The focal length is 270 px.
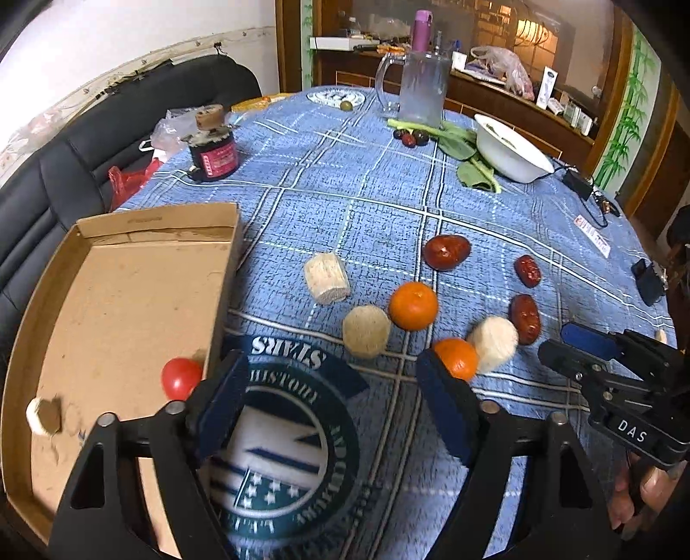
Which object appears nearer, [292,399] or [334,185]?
[292,399]

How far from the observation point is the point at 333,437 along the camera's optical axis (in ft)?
0.445

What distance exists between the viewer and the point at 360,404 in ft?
0.485

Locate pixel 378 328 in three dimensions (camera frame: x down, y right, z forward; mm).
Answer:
(28, 27, 153)

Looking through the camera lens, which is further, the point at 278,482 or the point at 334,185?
the point at 334,185

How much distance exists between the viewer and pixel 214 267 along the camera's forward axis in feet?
0.658

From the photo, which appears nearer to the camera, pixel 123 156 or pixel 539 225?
pixel 539 225

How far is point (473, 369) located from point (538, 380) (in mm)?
79

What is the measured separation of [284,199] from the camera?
254 millimetres

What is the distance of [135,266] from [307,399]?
0.190 metres

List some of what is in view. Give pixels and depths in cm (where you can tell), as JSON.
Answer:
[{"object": "cardboard tray", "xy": [129, 301], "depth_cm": 17.2}, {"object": "black sofa", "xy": [65, 159]}, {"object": "red tomato", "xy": [181, 378], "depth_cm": 12.0}, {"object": "small dark jar", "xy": [213, 149], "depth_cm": 25.4}]

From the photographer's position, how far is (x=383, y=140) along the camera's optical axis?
1.162 feet

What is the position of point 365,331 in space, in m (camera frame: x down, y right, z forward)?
(0.029, 0.020, 0.153)

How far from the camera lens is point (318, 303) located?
18.3 centimetres

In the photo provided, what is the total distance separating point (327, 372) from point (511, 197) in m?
0.311

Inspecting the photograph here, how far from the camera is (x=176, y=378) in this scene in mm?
119

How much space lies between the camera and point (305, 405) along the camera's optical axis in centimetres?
14.7

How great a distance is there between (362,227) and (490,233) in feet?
0.413
